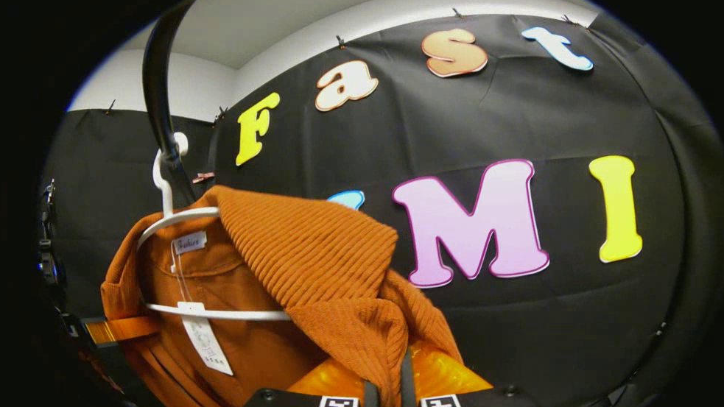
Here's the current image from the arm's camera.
What's the distance to pixel (488, 288) from the camera position? Round it.
43 centimeters.
please estimate depth for pixel (571, 151)
Round it.
36 centimeters.
What depth does the camera see pixel (451, 316) at? Round it.
45 centimeters.
For this image, is pixel (502, 194) less than 80 centimeters away from the camera? Reply YES or NO.
YES.
Between pixel (571, 151) and pixel (474, 62), how far is it? Round it.
38 centimeters.
Which of pixel (474, 62) and pixel (563, 171) is at the front, depth-wise?
Pixel (563, 171).
How far is pixel (502, 194) to pixel (451, 316)? Round it.
34 centimeters.
